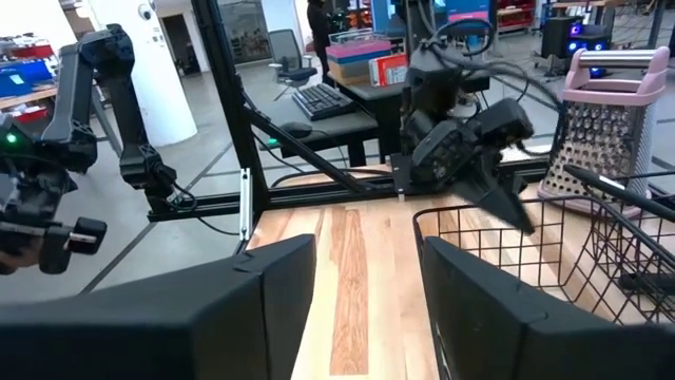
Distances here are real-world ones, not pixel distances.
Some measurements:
How far are the spot at <543, 30> and the spot at <95, 279> from each other? About 577.3 centimeters.
Please report the distance between the lens and the spot at <262, 309>. About 6.0 centimeters.
Tell me which of the spot at <427, 197> and the spot at <548, 315> sits nearer to the lens. The spot at <548, 315>.
At what distance from the camera does the spot at <439, 82> appear? About 40.3 centimeters.
